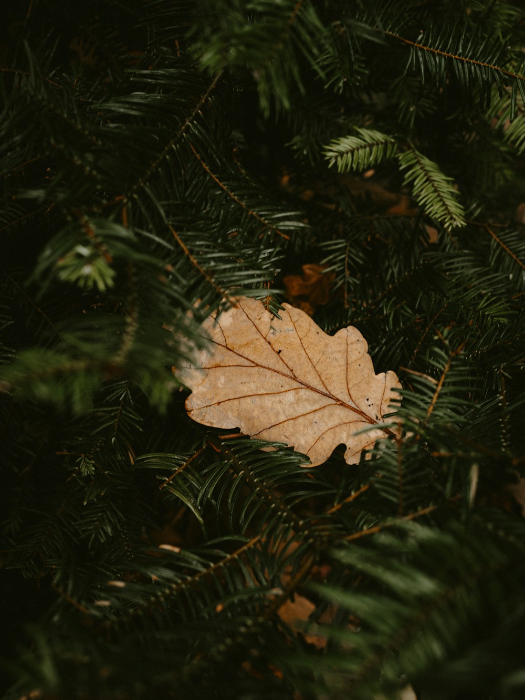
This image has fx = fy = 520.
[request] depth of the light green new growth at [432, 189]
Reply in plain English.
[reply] Its depth is about 28.8 cm.
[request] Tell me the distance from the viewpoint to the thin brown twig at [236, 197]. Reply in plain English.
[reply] About 23.6 cm from the camera.
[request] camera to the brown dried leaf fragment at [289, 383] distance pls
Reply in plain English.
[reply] Estimated at 25.0 cm.
